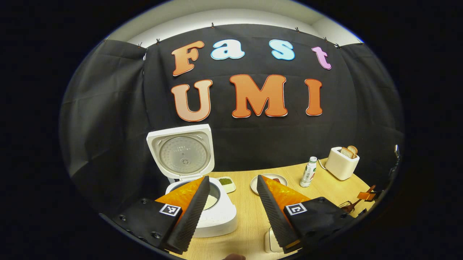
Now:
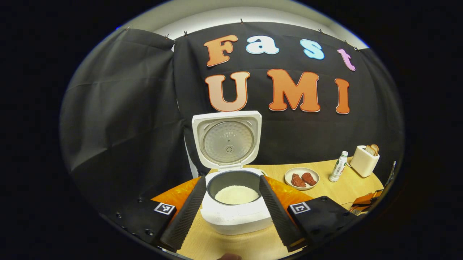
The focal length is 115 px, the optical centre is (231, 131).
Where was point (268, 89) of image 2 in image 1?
[231, 96]
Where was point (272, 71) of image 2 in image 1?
[235, 77]
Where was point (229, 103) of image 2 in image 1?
[194, 112]
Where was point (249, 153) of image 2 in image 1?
[206, 164]
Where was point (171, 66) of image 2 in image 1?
[141, 77]
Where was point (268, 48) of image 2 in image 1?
[233, 53]
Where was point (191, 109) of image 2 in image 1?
[160, 120]
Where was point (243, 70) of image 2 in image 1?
[206, 78]
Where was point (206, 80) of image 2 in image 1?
[172, 90]
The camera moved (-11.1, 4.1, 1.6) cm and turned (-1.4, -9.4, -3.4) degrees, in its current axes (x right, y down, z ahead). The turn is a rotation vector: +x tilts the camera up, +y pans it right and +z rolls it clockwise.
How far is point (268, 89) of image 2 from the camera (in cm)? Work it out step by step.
Same point in image 1: (231, 96)
Lens distortion: too large to triangulate
Depth by eye: about 66.4 cm
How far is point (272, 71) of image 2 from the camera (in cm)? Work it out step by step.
Same point in image 1: (235, 77)
Lens distortion: too large to triangulate
Depth by eye: about 61.3 cm
